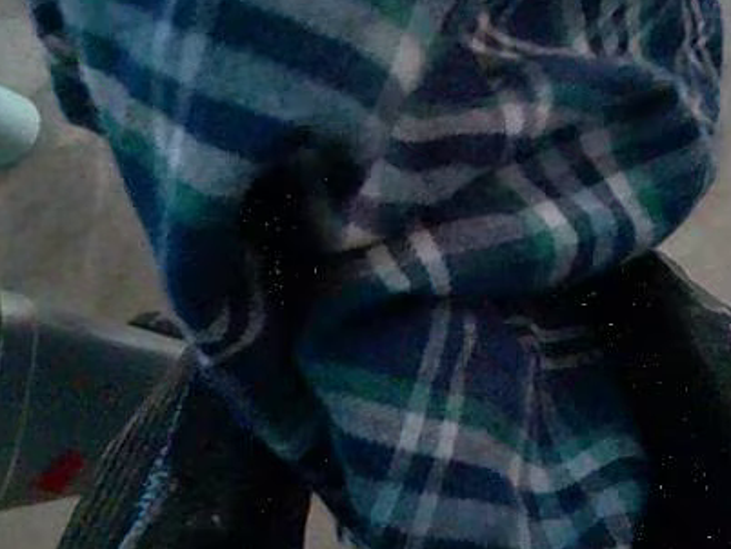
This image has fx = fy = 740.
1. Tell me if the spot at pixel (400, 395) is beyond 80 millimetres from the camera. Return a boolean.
false
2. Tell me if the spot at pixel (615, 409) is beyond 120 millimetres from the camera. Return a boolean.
false
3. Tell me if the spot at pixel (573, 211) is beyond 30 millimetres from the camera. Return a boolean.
true
